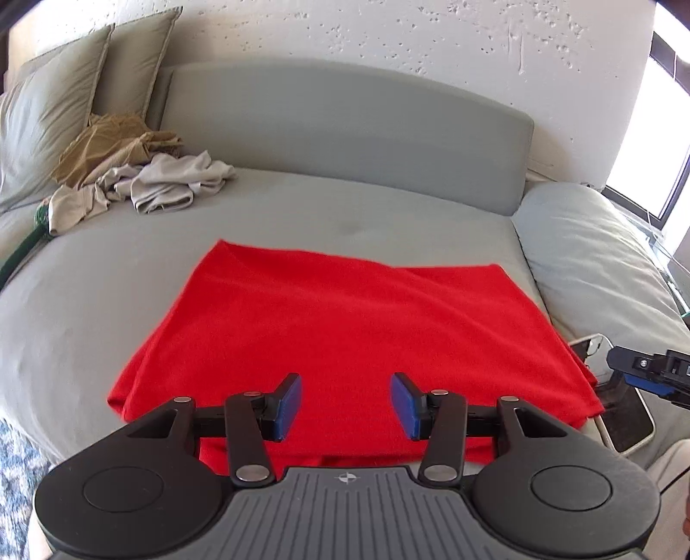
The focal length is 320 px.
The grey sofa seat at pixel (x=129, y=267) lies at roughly 318 millimetres from the camera.
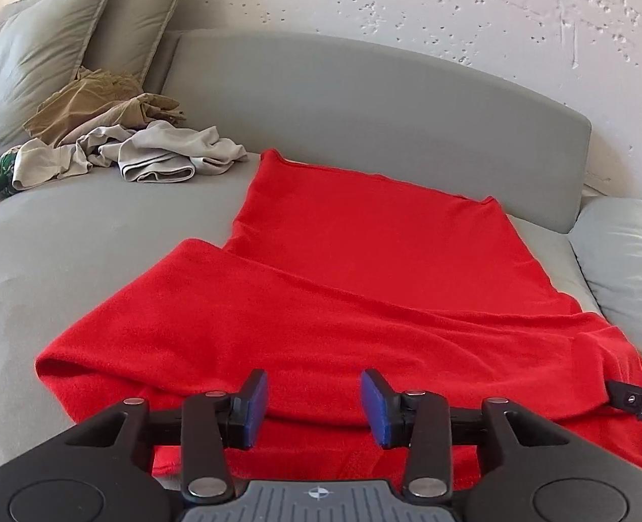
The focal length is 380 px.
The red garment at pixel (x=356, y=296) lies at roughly 255 millimetres from the camera.
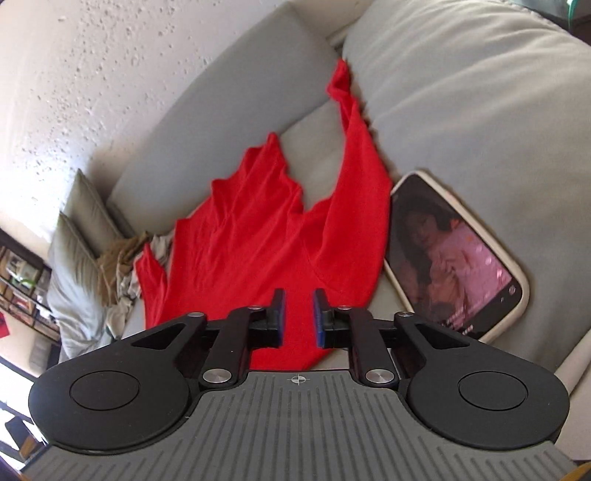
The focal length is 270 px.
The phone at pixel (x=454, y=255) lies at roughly 178 millimetres from the camera.
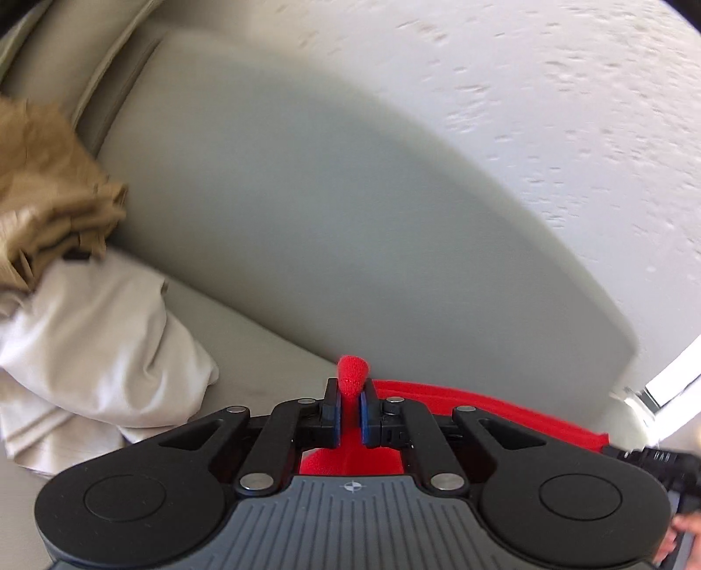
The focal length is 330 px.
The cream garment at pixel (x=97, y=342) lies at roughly 187 millimetres from the camera.
